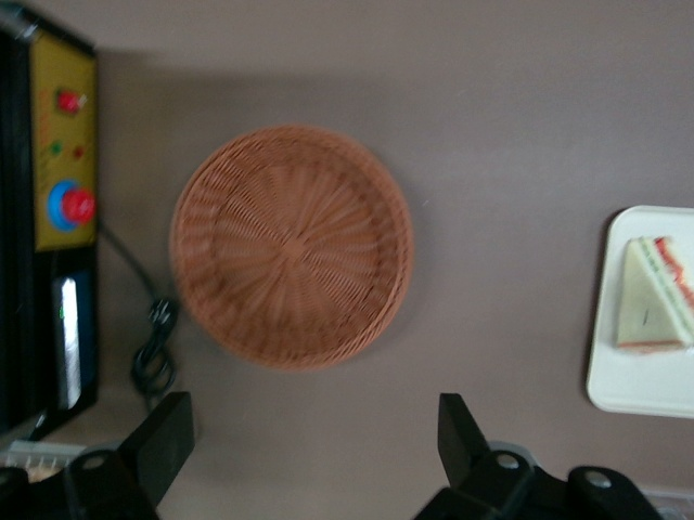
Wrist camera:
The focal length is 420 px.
<question>distance from camera to the sandwich?</question>
<answer>about 20.6 inches</answer>
<question>How much is the width of the round reddish-brown wicker basket?</question>
<answer>about 11.7 inches</answer>
